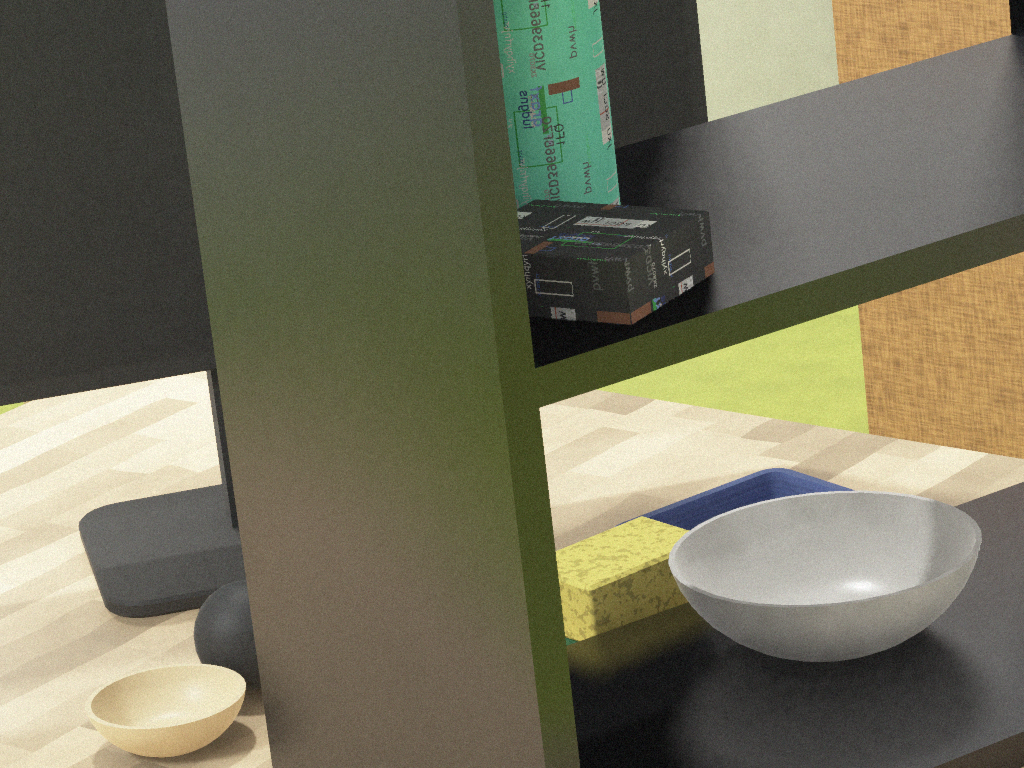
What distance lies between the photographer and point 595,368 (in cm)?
172.3

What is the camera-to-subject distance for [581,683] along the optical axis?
2.02 metres

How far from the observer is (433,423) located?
1.75 meters

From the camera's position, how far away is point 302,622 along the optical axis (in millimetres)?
1913

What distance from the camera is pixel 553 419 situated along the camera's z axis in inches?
96.62

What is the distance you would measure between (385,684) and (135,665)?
12.88 inches

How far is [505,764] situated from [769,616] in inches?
9.04

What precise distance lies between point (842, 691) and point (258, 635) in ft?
0.93

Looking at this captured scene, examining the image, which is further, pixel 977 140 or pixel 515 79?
pixel 977 140

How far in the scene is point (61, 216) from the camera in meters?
2.22

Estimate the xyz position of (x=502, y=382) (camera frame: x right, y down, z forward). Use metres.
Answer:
(-0.004, -0.001, 1.697)

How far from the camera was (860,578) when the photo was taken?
2082 mm

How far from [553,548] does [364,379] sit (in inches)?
5.05

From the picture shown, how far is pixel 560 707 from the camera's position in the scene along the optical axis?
1750 millimetres

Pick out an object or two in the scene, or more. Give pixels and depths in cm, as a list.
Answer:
- box [610, 259]: 174.0 cm

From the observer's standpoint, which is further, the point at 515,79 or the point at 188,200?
the point at 188,200

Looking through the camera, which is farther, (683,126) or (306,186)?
(683,126)

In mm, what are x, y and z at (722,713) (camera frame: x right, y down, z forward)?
(102, 159, 1964)
